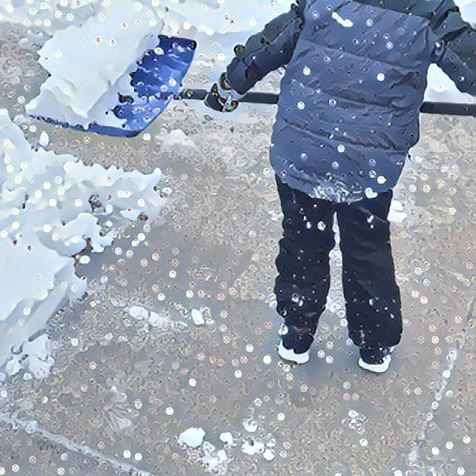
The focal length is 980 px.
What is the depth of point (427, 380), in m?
2.486
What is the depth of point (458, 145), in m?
2.594
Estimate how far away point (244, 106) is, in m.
2.539
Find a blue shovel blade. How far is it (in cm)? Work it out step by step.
Position in the image: (146, 88)
Endpoints: (98, 133), (195, 42)
Span in pixels = sqrt((195 - 98)^2 + (133 - 42)^2) = 133 px
Real span ≈ 35.4 cm
Distance = focal length * real span / span in pixels = 980 * 35.4 / 133 = 260.8 cm
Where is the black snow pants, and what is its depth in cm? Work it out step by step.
Position in the image: (357, 270)
Endpoints: (277, 176), (368, 359)
Span in pixels = sqrt((368 - 277)^2 + (359 - 176)^2) = 204 px
Real span ≈ 51.1 cm
Distance = focal length * real span / span in pixels = 980 * 51.1 / 204 = 245.5 cm
